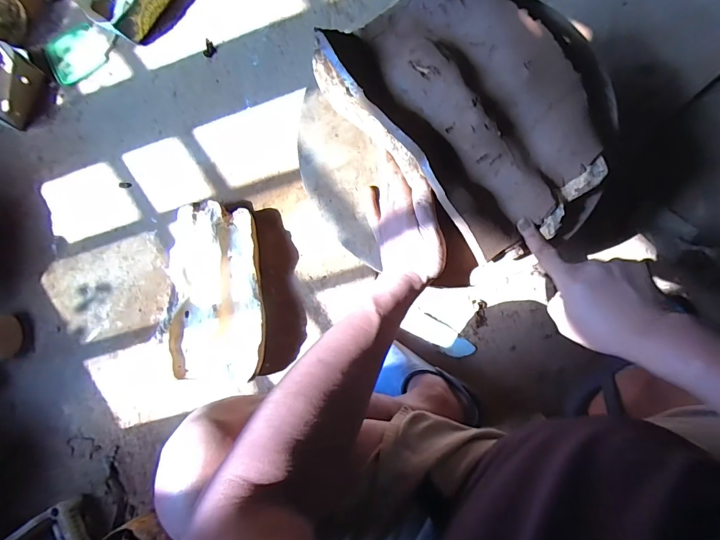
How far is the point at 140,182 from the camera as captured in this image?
89.2 centimetres

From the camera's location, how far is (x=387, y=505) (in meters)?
0.362

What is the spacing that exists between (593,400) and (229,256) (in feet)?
2.282

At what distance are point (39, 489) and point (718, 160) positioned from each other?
1.502 meters

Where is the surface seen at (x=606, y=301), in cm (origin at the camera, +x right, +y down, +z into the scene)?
(24.0, 2.9, 36.1)

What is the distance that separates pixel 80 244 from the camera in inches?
36.03

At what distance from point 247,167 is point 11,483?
0.842 meters

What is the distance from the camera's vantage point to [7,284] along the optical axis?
905 millimetres

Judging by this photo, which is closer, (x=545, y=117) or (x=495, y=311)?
(x=545, y=117)

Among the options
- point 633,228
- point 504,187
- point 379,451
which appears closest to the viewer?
point 379,451

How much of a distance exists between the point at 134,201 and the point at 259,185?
0.295 meters

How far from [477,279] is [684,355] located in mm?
423

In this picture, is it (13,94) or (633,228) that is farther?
(13,94)

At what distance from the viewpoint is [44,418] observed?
941 mm

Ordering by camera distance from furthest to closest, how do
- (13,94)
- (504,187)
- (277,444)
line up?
1. (13,94)
2. (504,187)
3. (277,444)

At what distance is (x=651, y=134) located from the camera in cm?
66.7

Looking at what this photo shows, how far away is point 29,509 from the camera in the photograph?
866mm

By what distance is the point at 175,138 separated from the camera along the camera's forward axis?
2.891 ft

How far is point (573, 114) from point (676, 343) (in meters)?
0.255

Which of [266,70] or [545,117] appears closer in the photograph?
[545,117]

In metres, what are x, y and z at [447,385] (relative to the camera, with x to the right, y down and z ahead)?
(0.149, 0.192, 0.645)

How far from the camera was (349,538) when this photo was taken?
34.0 centimetres

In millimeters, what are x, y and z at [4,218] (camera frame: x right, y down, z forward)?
(-781, -116, 898)
